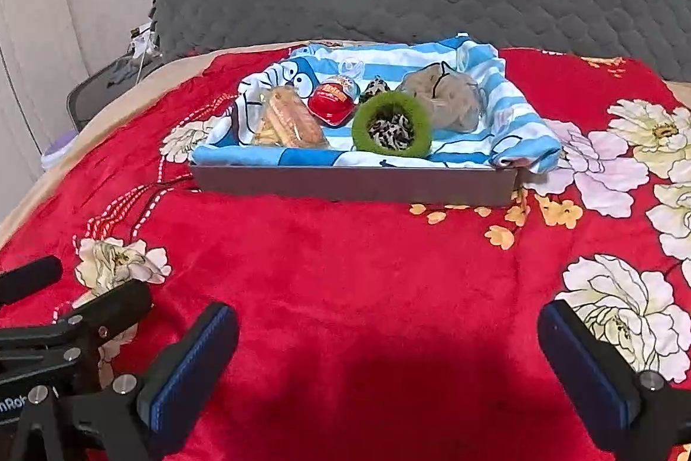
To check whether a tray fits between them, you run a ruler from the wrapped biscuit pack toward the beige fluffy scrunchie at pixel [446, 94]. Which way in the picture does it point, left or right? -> right
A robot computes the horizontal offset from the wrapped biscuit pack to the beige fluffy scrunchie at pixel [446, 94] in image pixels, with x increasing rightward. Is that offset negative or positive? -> positive
